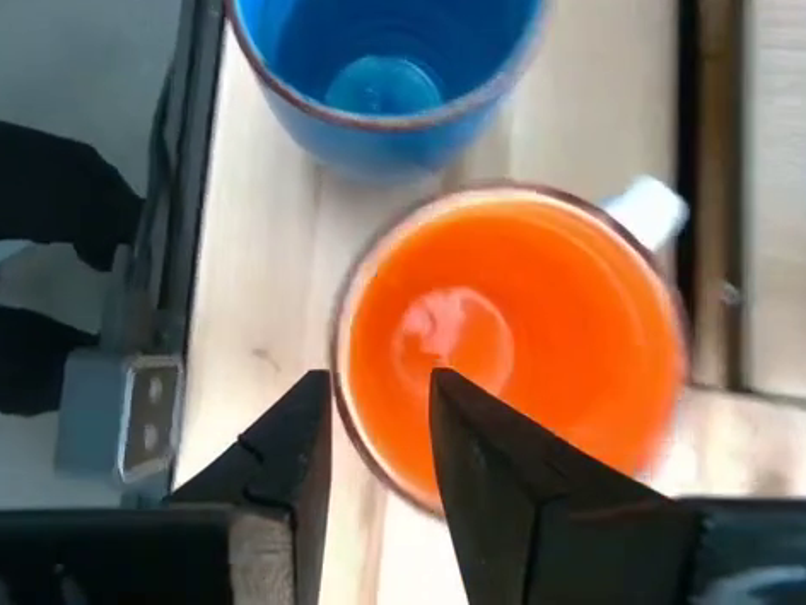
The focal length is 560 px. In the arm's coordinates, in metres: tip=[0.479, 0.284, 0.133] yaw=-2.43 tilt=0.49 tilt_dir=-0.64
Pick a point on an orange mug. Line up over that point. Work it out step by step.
Orange mug: pixel (511, 339)
Spot straight below the gripper: (389, 385)
Error right in the image ≈ 0.040 m
Error up in the image ≈ 0.014 m
Image right, in the arm's axes = (cos(yaw), sin(yaw)) = (cos(-2.43), sin(-2.43)) = (-0.757, -0.653)
Image up, in the arm's axes = (-sin(yaw), cos(yaw)) = (0.653, -0.757)
Move = error right · image right + error up · image up = 0.040 · (-0.757, -0.653) + 0.014 · (0.653, -0.757) = (-0.021, -0.037) m
Goal = tip + move = (0.479, 0.284) + (-0.021, -0.037) = (0.458, 0.247) m
Distance to move = √((-0.021)² + (-0.037)²) = 0.043 m
Lined up already (within 0.02 m)? 0.043 ≥ 0.02, so no
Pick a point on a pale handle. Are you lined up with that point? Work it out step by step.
Pale handle: pixel (648, 207)
Spot straight below the gripper: (389, 385)
Error right in the image ≈ 0.072 m
Error up in the image ≈ 0.050 m
Image right, in the arm's axes = (cos(yaw), sin(yaw)) = (cos(-2.43), sin(-2.43)) = (-0.757, -0.653)
Image up, in the arm's axes = (-sin(yaw), cos(yaw)) = (0.653, -0.757)
Move = error right · image right + error up · image up = 0.072 · (-0.757, -0.653) + 0.050 · (0.653, -0.757) = (-0.022, -0.085) m
Goal = tip + move = (0.479, 0.284) + (-0.022, -0.085) = (0.457, 0.199) m
Distance to move = √((-0.022)² + (-0.085)²) = 0.088 m
Lined up (within 0.02 m)? 0.088 ≥ 0.02, so no
